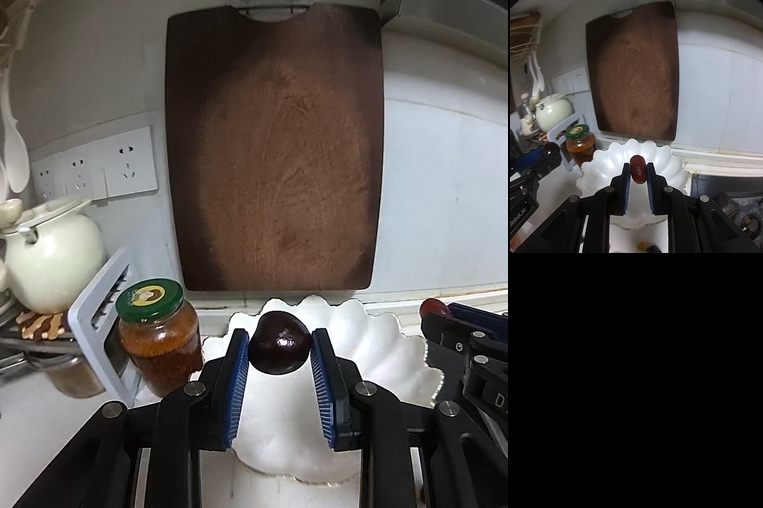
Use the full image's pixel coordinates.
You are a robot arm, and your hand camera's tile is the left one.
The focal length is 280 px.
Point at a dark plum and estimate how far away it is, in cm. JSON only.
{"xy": [281, 348], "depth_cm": 11.3}
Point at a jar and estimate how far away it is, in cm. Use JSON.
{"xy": [158, 333], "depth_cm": 27.5}
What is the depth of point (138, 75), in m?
0.276
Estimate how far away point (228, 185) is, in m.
0.327
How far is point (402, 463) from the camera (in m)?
0.044
